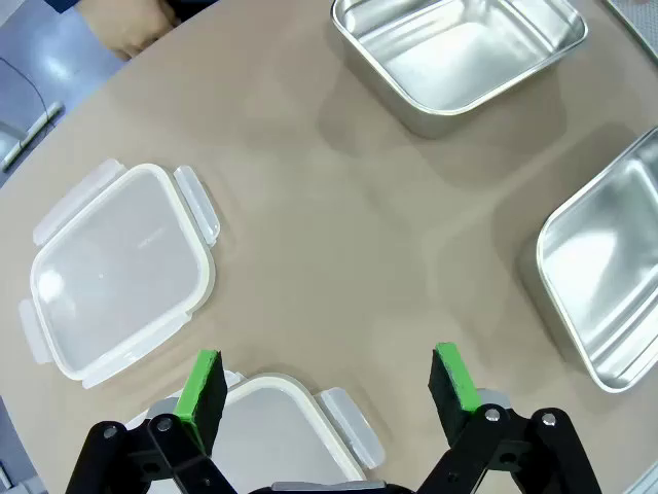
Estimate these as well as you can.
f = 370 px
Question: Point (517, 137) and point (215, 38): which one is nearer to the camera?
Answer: Point (517, 137), it seems.

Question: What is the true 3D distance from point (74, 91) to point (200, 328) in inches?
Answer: Straight line: 71.3 inches.

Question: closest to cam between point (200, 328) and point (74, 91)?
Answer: That's point (200, 328).

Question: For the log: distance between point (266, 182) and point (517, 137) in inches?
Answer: Best guess: 7.7 inches.

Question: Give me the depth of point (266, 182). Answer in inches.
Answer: It's 10.5 inches away.

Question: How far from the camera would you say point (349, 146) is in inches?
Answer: 10.4 inches from the camera.

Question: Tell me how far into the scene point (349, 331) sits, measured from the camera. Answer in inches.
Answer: The depth is 9.8 inches.

